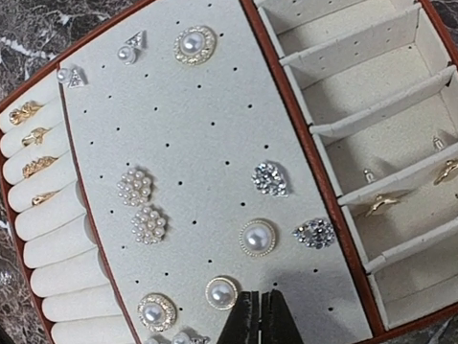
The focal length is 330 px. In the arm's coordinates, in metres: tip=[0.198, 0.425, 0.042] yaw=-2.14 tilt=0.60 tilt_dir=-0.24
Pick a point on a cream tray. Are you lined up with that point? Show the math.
Cream tray: at (328, 75)
Spot straight below the gripper: (276, 276)
Error right in the image ≈ 0.021 m
Error up in the image ≈ 0.078 m
Image right, in the arm's axes = (cos(yaw), sin(yaw)) = (cos(-2.14), sin(-2.14)) = (-0.539, -0.842)
Image up, in the arm's axes = (-sin(yaw), cos(yaw)) = (0.842, -0.539)
Move = error right × image right + error up × image up = 0.021 × (-0.539, -0.842) + 0.078 × (0.842, -0.539) = (0.054, -0.060) m
Target = tip + move = (0.198, 0.425) + (0.054, -0.060) = (0.252, 0.365) m
Length of the move = √(0.054² + (-0.060)²) = 0.081 m
Lined up (within 0.02 m)? 0.081 ≥ 0.02, so no
